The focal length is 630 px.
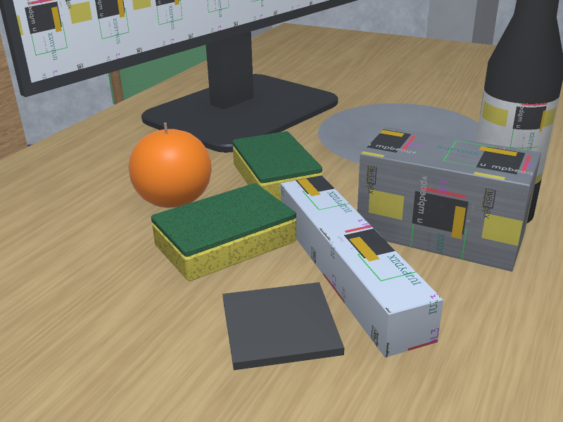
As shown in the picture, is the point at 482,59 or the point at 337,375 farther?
the point at 482,59

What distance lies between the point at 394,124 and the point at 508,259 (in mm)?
301

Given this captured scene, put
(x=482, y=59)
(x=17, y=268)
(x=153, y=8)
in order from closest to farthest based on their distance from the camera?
(x=17, y=268) → (x=153, y=8) → (x=482, y=59)

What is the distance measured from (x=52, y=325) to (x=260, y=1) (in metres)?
0.484

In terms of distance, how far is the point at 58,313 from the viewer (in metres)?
0.463

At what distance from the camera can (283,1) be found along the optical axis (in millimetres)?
798

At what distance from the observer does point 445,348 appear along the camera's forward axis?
42.3 centimetres

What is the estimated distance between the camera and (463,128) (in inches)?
28.51

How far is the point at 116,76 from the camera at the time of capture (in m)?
1.866

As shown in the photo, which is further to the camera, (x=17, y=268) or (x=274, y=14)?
(x=274, y=14)

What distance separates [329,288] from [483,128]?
19.5 centimetres

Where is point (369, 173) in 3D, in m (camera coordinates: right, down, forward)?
(0.072, -0.031, 0.515)

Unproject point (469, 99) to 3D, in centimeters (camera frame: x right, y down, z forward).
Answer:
(25.1, -14.9, 83.8)

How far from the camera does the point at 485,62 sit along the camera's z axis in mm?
977

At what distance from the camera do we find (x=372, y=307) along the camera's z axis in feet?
1.373

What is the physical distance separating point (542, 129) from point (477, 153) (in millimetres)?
59

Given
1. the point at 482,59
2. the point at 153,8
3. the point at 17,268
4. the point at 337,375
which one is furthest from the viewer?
the point at 482,59

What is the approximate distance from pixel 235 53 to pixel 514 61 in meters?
0.381

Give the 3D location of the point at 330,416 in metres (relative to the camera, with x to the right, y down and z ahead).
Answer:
(0.029, 0.123, 0.374)

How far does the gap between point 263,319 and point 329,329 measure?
47 millimetres

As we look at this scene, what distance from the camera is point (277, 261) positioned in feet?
1.691

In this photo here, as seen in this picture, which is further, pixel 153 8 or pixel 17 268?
pixel 153 8

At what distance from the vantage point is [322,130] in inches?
28.31
